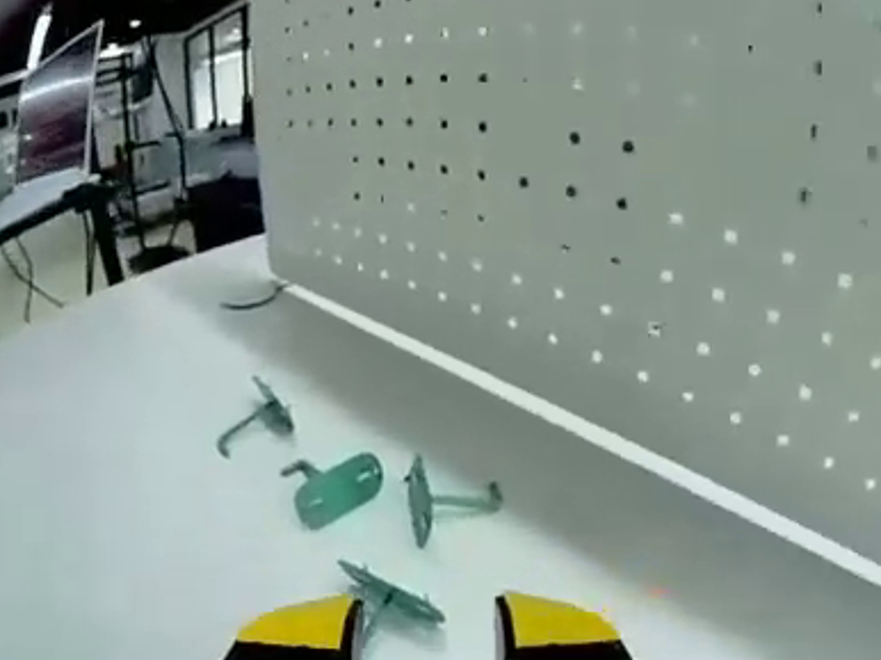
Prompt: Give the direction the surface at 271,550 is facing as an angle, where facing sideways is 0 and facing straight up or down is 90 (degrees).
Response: 90°.

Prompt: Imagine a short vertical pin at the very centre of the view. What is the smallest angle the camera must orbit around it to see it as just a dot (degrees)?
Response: 62°.

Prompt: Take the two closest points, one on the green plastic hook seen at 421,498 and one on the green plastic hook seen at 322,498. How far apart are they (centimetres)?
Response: 1.3 cm.

